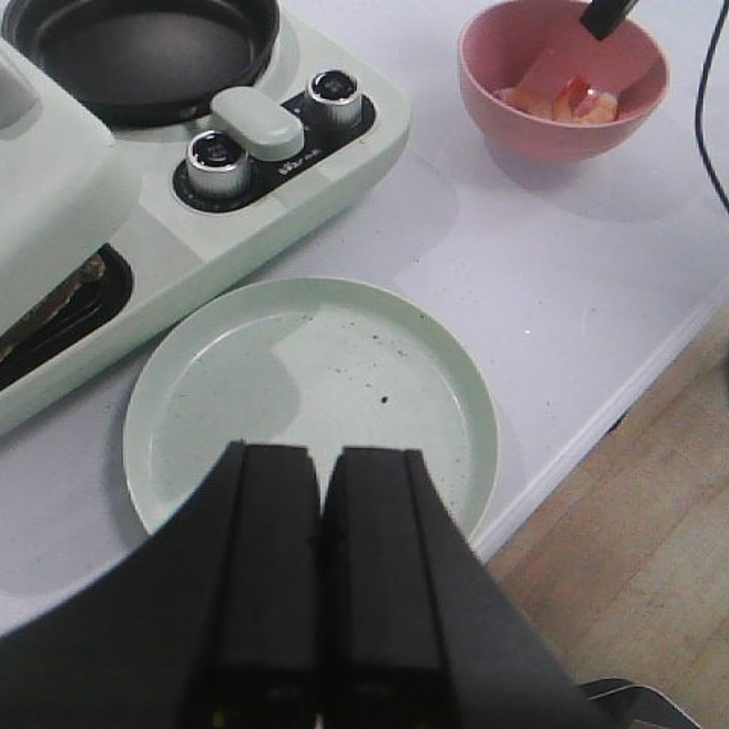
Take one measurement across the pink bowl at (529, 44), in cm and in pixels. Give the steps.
Actual size: about 13.4 cm
Edges: (459, 81), (667, 81)
Apparent size = 667 - 459 = 208 px
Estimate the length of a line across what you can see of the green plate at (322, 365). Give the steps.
Actual size: about 18.2 cm
Edges: (130, 403), (493, 408)
Apparent size = sqrt((493 - 130)^2 + (408 - 403)^2) = 363 px
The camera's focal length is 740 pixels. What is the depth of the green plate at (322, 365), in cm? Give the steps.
Depth = focal length * actual size / apparent size = 740 * 18.2 / 363 = 37.1 cm
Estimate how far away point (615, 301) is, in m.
0.444
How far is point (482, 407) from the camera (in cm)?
38.1
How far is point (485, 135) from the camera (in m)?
0.523
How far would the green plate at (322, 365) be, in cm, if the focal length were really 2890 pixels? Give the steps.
Depth = focal length * actual size / apparent size = 2890 * 18.2 / 363 = 144.9 cm
